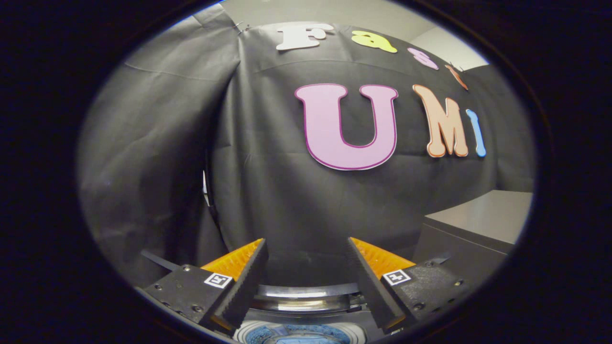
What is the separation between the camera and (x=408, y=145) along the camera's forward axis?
40.1 centimetres

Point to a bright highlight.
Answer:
(306,297)

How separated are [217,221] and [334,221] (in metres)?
0.346

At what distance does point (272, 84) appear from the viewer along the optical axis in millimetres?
417

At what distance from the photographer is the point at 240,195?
1.277 feet

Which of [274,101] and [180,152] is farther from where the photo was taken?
[274,101]

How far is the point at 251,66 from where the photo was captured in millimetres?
400

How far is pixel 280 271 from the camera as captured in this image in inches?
17.93

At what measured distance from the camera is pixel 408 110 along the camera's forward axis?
0.380 metres

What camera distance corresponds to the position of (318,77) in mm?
395

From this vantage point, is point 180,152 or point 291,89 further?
point 291,89

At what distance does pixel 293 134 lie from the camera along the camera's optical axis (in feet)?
1.406

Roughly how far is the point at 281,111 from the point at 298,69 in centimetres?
19.2

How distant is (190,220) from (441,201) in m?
0.786

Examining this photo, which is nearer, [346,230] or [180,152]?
[180,152]

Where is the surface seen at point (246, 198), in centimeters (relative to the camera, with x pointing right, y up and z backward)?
(-17.5, -6.6, -40.7)

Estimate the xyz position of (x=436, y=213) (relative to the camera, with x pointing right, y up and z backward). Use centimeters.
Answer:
(22.4, -7.2, -20.2)

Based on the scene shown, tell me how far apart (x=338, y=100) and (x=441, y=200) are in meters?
0.530
